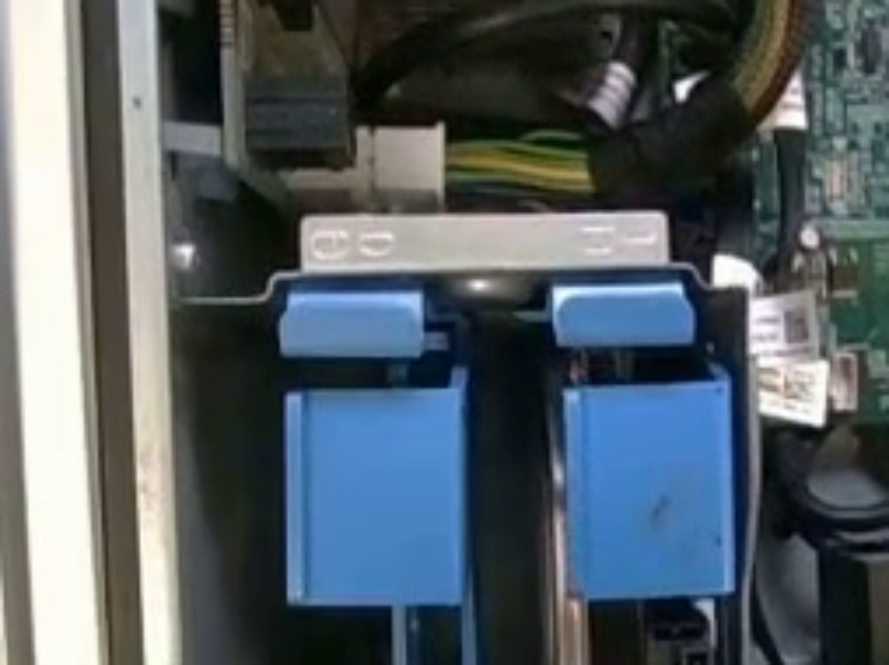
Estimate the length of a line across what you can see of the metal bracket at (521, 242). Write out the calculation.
Real size ~ 4.4 cm
Endpoints: (302, 246), (666, 241)
Apparent size = sqrt((666 - 302)**2 + (246 - 241)**2) = 364 px
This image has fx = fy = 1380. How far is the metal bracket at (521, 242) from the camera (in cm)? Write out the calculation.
Distance = focal length * real size / apparent size = 1380 * 4.4 / 364 = 16.7 cm
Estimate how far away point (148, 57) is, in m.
0.15
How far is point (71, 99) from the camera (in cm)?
31.8
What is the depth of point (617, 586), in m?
0.17
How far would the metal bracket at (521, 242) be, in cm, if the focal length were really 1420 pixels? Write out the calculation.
Distance = focal length * real size / apparent size = 1420 * 4.4 / 364 = 17.2 cm
